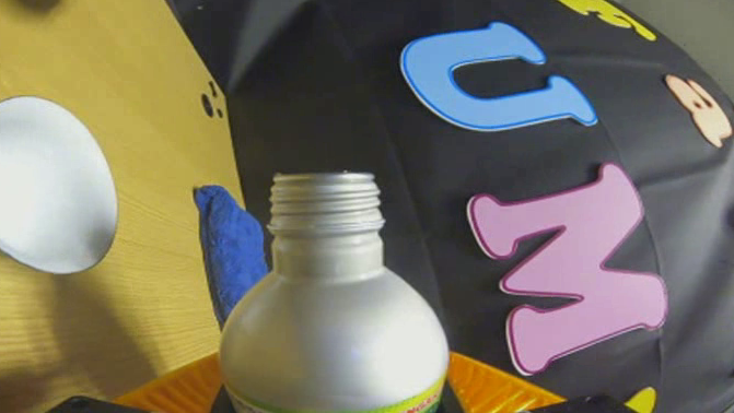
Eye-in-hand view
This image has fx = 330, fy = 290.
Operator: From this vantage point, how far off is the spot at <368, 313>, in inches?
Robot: about 3.2 inches
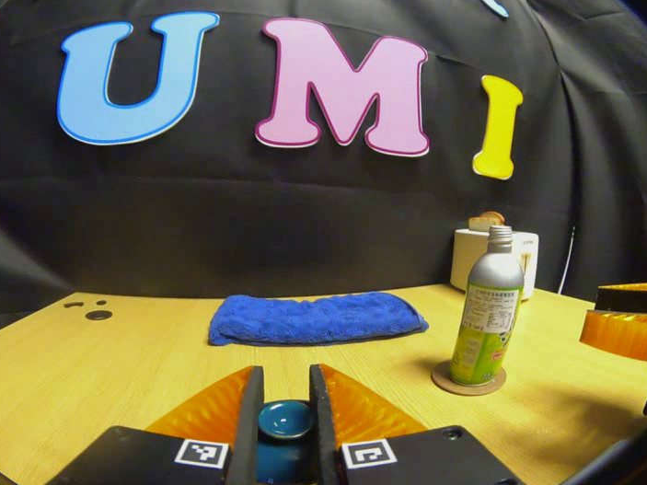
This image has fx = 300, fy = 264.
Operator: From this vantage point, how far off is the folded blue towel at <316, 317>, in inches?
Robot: about 18.9 inches
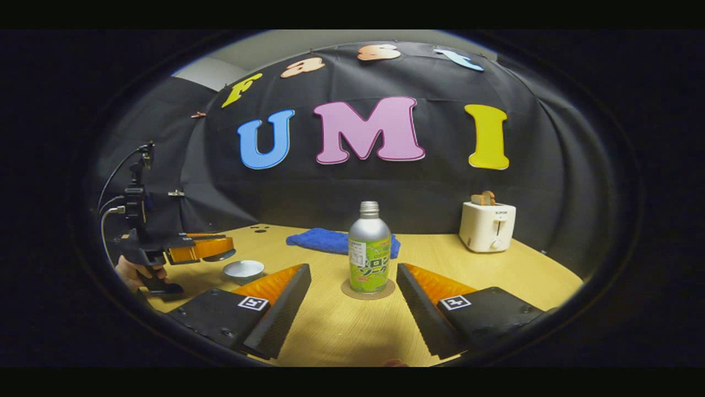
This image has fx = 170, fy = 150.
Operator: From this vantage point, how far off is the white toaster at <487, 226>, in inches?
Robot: about 13.3 inches
